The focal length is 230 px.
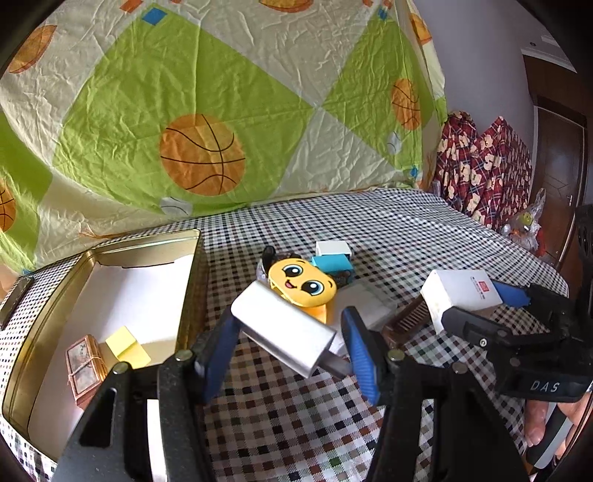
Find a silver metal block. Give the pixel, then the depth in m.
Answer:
[282, 326], 0.098 m

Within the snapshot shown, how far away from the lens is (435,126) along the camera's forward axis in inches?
23.17

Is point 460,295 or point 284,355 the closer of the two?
point 284,355

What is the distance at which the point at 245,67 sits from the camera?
0.30m

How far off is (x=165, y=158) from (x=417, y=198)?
1.868 ft

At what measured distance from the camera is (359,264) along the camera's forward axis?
28.7 cm

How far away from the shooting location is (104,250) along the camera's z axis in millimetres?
253

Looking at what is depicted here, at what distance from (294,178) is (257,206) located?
98 mm

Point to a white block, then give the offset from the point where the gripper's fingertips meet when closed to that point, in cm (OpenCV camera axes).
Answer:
(333, 247), offset (5.1, -4.1, 13.4)

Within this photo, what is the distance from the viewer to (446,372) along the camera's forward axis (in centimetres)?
6.1

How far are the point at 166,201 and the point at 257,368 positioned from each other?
1.151 feet

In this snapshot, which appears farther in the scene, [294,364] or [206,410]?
[206,410]

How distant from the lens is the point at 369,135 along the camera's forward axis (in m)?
0.48

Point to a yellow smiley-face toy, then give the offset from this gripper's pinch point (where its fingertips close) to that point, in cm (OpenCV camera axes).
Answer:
[302, 284], offset (1.0, -1.2, 3.9)

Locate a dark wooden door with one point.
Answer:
[560, 178]

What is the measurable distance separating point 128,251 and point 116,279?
0.145 ft

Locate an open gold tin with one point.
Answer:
[193, 282]

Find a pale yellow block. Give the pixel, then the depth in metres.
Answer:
[126,347], 0.134 metres

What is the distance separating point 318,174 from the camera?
18.78 inches

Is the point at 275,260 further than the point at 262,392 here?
Yes

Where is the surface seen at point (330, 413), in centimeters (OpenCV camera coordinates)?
(2.9, 11.3, 12.9)

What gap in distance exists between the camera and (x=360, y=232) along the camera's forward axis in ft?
1.20

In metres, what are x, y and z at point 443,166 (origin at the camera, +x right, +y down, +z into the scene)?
(0.550, -0.313, 0.633)
